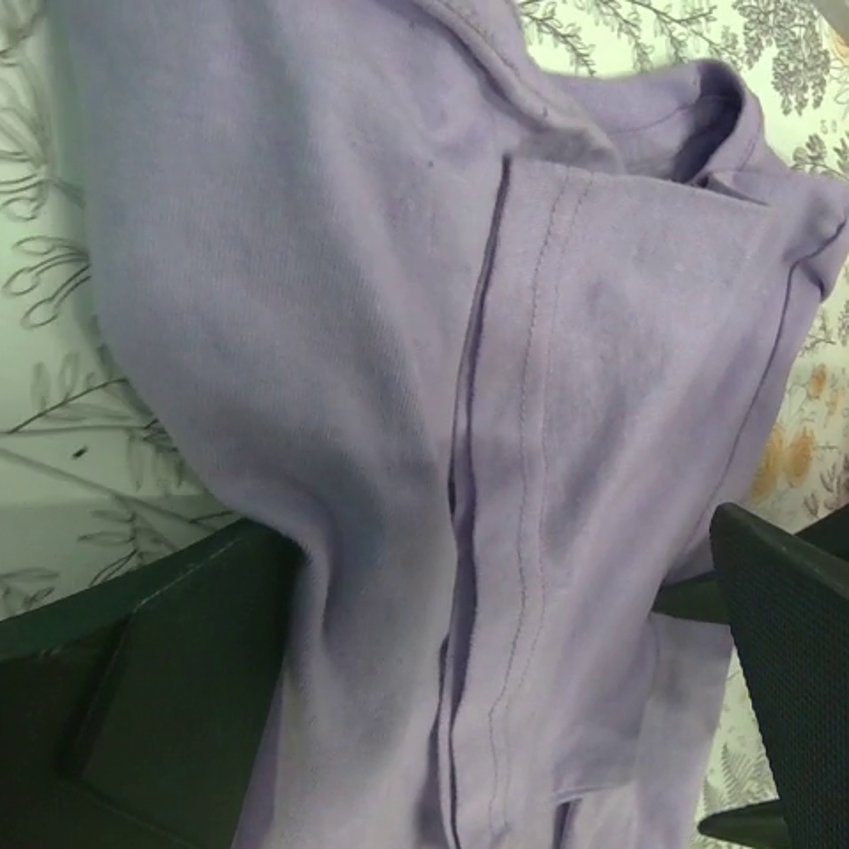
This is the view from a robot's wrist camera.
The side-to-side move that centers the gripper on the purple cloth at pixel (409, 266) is 2.0 centimetres left.
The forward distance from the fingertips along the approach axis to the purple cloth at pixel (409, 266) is 3.4 centimetres.
